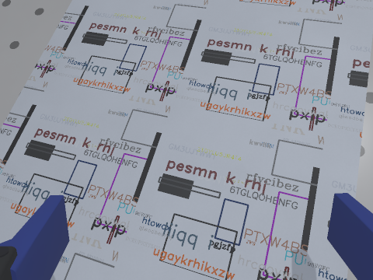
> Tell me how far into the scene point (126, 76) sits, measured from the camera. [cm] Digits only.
21
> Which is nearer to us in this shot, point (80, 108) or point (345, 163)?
point (345, 163)
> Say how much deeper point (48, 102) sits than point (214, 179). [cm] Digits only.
3
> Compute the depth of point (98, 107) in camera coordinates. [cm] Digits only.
21
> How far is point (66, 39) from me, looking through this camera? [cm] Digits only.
23
